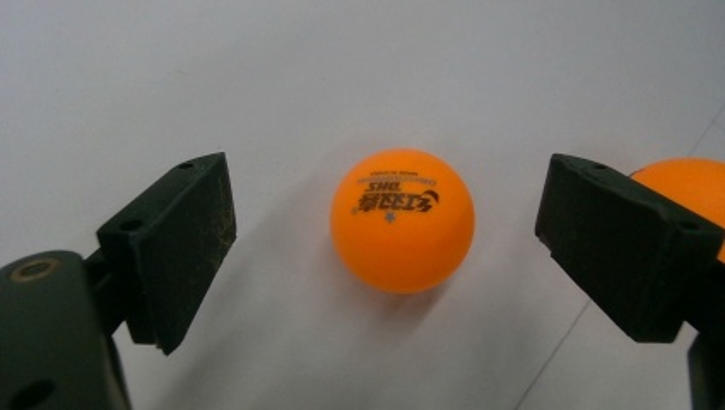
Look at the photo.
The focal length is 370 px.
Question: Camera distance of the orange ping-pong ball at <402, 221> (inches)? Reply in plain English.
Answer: Looking through the camera, the orange ping-pong ball at <402, 221> is about 3.3 inches away.

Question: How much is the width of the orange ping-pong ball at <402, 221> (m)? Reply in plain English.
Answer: Edge to edge, the orange ping-pong ball at <402, 221> spans 0.036 metres.

